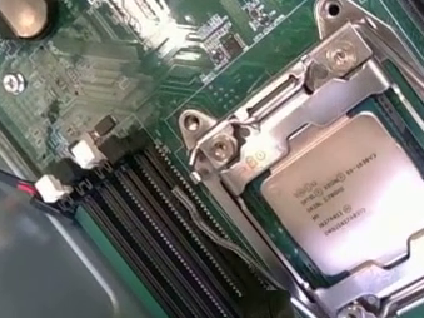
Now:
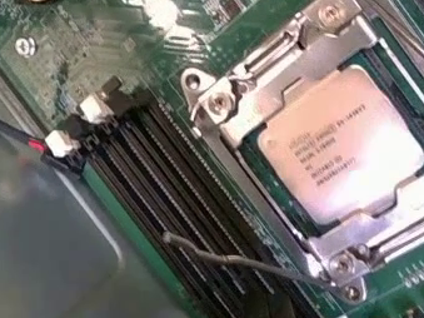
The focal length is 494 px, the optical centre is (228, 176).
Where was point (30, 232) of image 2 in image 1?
[19, 286]
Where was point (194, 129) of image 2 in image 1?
[193, 174]
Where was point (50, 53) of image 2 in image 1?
[40, 90]
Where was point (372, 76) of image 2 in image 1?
[383, 123]
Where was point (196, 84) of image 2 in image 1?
[196, 126]
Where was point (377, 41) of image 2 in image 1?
[389, 87]
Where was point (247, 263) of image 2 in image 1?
hidden
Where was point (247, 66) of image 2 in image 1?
[249, 110]
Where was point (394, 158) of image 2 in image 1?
[407, 209]
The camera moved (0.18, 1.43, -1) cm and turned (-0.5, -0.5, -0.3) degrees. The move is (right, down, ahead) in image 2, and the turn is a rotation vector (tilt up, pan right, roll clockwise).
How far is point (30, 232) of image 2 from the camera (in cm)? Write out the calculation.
Match in image 1: (19, 286)
Lens distortion: small
Without the rotation = (19, 286) rotated by (0.5, 0.5, 0.3) degrees = (24, 280)
Shift in y = 280 - 232 = 48 px
Pixels from centre = 280 - 176 = 104 px
Depth = (focal length * move down - pixels from centre * move ahead) / shift = (494 * 1.43 - 104 * (-1)) / 48 = (706.42 - (-104)) / 48 = 810.42 / 48 = 16.9 cm
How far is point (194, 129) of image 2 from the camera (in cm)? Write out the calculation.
Match in image 1: (193, 174)
Lens distortion: small
Without the rotation = (193, 174) rotated by (0.5, 0.5, 0.3) degrees = (197, 170)
Shift in y = 170 - 129 = 41 px
Pixels from centre = 170 - 176 = -6 px
Depth = (focal length * move down - pixels from centre * move ahead) / shift = (494 * 1.43 - (-6) * (-1)) / 41 = (706.42 - 6) / 41 = 700.42 / 41 = 17.1 cm
